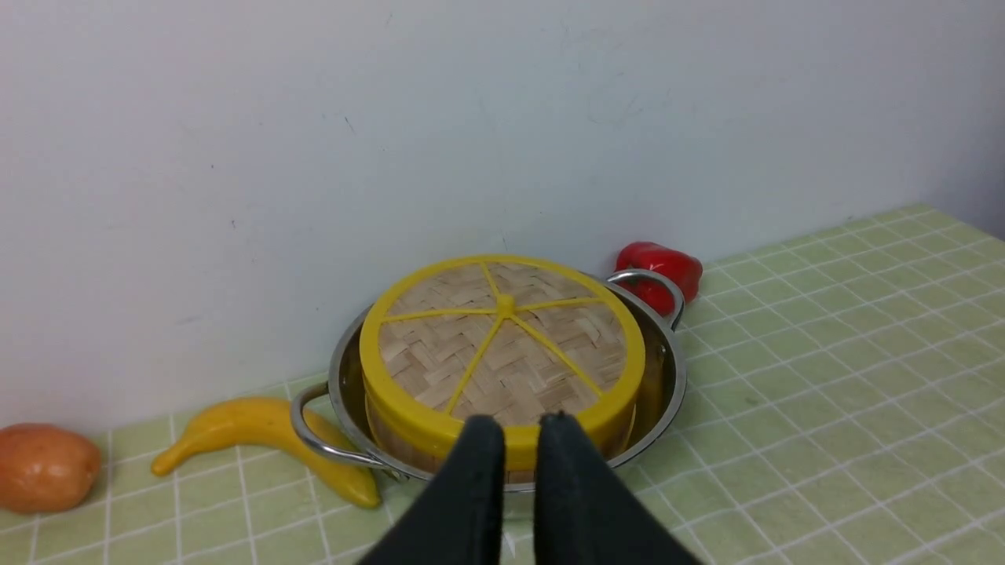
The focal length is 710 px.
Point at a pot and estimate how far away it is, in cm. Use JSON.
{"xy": [661, 393], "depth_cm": 55.2}
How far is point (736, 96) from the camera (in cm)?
68.7
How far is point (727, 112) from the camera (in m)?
0.693
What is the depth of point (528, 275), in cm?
59.3
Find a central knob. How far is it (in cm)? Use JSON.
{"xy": [504, 303], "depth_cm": 55.0}
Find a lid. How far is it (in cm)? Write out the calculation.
Location: (500, 338)
Edge pixels: (360, 351), (643, 351)
Size in the image = 643 − 360 = 283 px
Physical size ≈ 21.2 cm
Depth = focal length × physical size / size in the image = 710 × 21.2 / 283 = 53.2 cm
